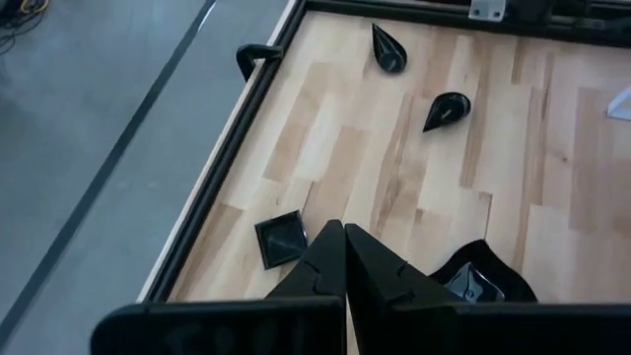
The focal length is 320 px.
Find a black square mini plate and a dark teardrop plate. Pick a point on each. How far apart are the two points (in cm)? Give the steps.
Black square mini plate: pixel (281, 233), depth ≈ 41.5 cm
Dark teardrop plate: pixel (390, 55), depth ≈ 50.3 cm
Gap across the image ≈ 31.1 cm
Depth gap = 50.3 - 41.5 = 8.8 cm
Distance = √(gap across the image² + depth gap²) = √(31.1² + 8.8²) = 32.3 cm
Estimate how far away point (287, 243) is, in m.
0.41
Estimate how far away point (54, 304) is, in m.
1.34
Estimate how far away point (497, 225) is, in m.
0.39
